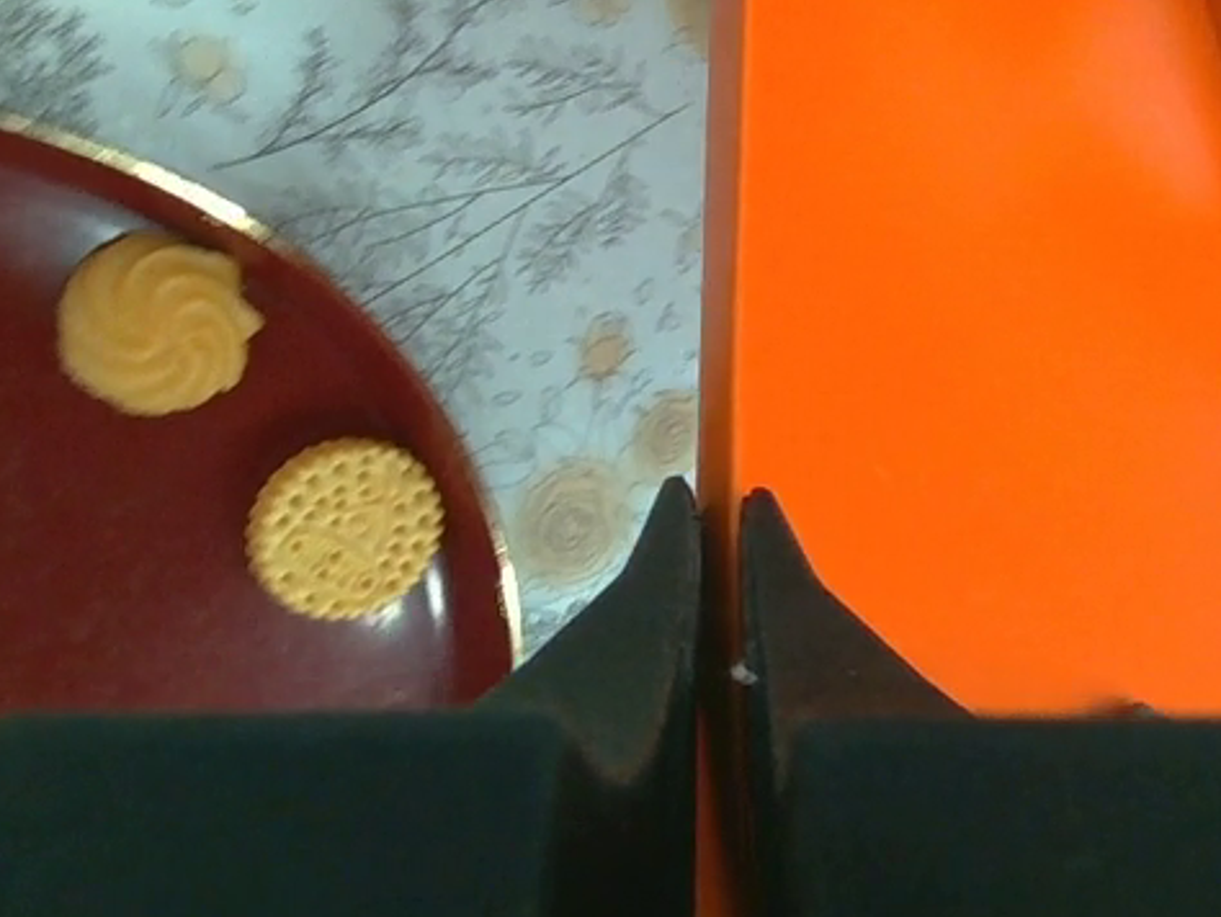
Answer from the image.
(1) In a horizontally flipped print of this photo, which half, right or left, should you tell a friend to check for the round cookie seen at (343, 516)?
Solution: right
(2) Relative to the round cookie seen at (343, 516), is steering to the left a move toward or away from it?
Solution: toward
